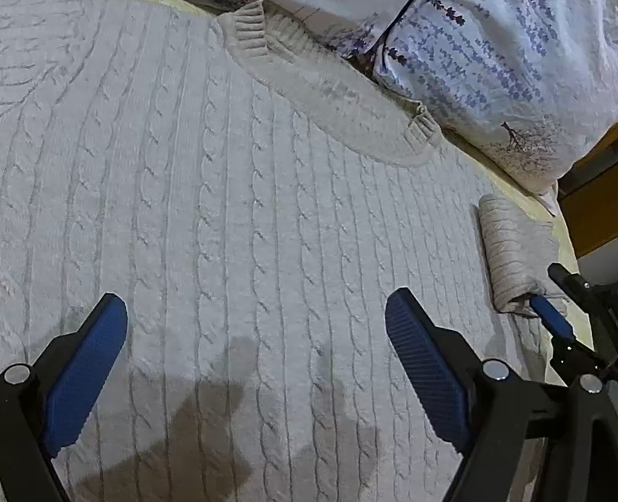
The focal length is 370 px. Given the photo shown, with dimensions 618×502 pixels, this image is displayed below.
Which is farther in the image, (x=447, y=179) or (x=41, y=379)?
(x=447, y=179)

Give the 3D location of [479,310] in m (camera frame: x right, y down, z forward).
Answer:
(0.145, 0.054, 0.292)

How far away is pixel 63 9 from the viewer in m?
0.16

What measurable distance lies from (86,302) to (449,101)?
1.207 feet

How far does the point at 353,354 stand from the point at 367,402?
0.03 metres

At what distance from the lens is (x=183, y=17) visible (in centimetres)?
21.3

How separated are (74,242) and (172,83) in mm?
114

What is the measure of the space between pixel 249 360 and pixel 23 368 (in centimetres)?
10.9

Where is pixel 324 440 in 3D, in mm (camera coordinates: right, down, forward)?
(10, 96, 171)

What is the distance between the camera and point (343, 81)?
0.30 m

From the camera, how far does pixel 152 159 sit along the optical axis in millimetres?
169

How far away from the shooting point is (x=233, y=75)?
22.3cm

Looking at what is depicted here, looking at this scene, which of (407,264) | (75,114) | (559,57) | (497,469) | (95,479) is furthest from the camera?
(559,57)

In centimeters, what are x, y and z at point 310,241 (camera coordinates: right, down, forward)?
(0.1, -0.5, 21.0)

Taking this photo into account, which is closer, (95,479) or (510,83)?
(95,479)

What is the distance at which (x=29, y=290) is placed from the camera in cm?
11.6

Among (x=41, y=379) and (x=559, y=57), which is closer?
(x=41, y=379)

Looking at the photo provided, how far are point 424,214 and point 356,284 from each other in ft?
0.36

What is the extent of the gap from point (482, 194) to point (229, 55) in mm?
303

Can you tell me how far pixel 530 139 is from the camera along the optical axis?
0.41m

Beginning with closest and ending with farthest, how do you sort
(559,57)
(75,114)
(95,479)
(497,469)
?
(497,469), (95,479), (75,114), (559,57)

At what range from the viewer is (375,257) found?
0.783 ft

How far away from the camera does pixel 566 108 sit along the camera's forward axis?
0.37m
